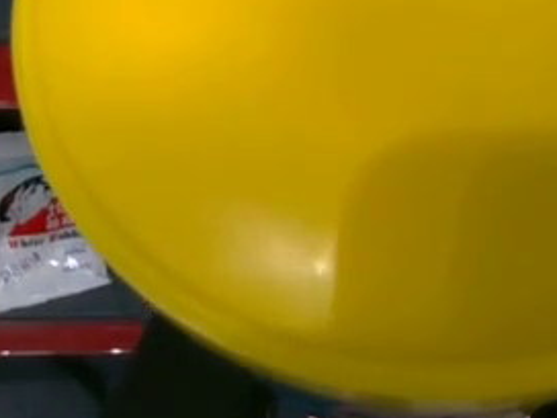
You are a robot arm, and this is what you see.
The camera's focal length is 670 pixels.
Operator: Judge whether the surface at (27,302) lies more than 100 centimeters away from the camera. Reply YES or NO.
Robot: NO
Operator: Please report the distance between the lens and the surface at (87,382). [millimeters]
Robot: 1126 millimeters
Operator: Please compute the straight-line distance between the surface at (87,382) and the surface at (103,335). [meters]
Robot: 0.397 meters
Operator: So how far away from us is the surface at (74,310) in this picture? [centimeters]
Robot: 76.9 centimeters
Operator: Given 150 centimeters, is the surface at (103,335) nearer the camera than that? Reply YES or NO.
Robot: YES
